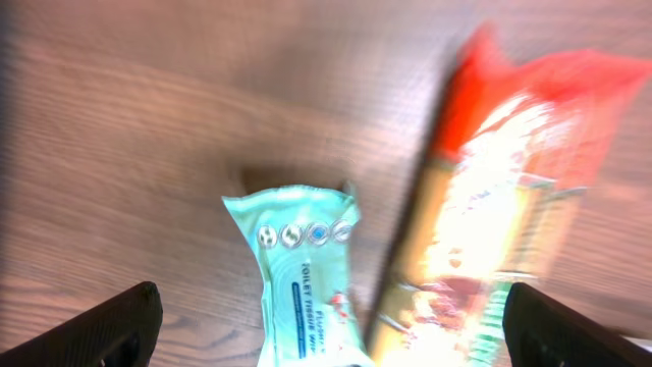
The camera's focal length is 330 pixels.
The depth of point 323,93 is 20.0 cm.
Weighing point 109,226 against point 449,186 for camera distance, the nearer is point 449,186.
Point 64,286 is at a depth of 23.5 cm.
